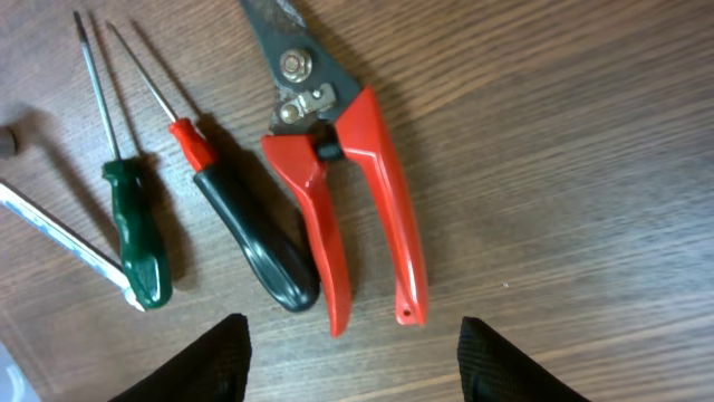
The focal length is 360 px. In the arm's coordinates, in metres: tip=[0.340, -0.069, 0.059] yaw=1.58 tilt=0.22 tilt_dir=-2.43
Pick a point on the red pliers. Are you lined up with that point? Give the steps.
Red pliers: pixel (324, 99)
Going straight down, the gripper lands at: (376, 235)
Error right in the picture ≈ -0.020 m
Error up in the picture ≈ 0.059 m
Picture right, in the arm's axes = (cos(yaw), sin(yaw)) = (cos(1.58), sin(1.58)) = (-0.009, 1.000)
Picture up, in the arm's axes = (-sin(yaw), cos(yaw)) = (-1.000, -0.009)
Move = error right * picture right + error up * picture up = -0.020 * (-0.009, 1.000) + 0.059 * (-1.000, -0.009) = (-0.059, -0.021) m
Goal = tip + move = (0.340, -0.069) + (-0.059, -0.021) = (0.281, -0.090) m
Distance to move = sqrt((-0.059)^2 + (-0.021)^2) = 0.063 m
Lined up (within 0.02 m)? 0.063 >= 0.02, so no
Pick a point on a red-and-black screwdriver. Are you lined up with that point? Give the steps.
Red-and-black screwdriver: pixel (283, 269)
Going straight down, the gripper lands at: (376, 235)
Error right in the picture ≈ -0.038 m
Error up in the picture ≈ -0.011 m
Picture right, in the arm's axes = (cos(yaw), sin(yaw)) = (cos(1.58), sin(1.58)) = (-0.009, 1.000)
Picture up, in the arm's axes = (-sin(yaw), cos(yaw)) = (-1.000, -0.009)
Move = error right * picture right + error up * picture up = -0.038 * (-0.009, 1.000) + (-0.011) * (-1.000, -0.009) = (0.011, -0.038) m
Goal = tip + move = (0.340, -0.069) + (0.011, -0.038) = (0.351, -0.107) m
Distance to move = sqrt(0.011^2 + (-0.038)^2) = 0.040 m
Lined up (within 0.02 m)? 0.040 >= 0.02, so no
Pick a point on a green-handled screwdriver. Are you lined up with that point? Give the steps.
Green-handled screwdriver: pixel (145, 262)
Going straight down, the gripper lands at: (376, 235)
Error right in the picture ≈ -0.107 m
Error up in the picture ≈ -0.015 m
Picture right, in the arm's axes = (cos(yaw), sin(yaw)) = (cos(1.58), sin(1.58)) = (-0.009, 1.000)
Picture up, in the arm's axes = (-sin(yaw), cos(yaw)) = (-1.000, -0.009)
Move = error right * picture right + error up * picture up = -0.107 * (-0.009, 1.000) + (-0.015) * (-1.000, -0.009) = (0.016, -0.107) m
Goal = tip + move = (0.340, -0.069) + (0.016, -0.107) = (0.356, -0.176) m
Distance to move = sqrt(0.016^2 + (-0.107)^2) = 0.108 m
Lined up (within 0.02 m)? 0.108 >= 0.02, so no
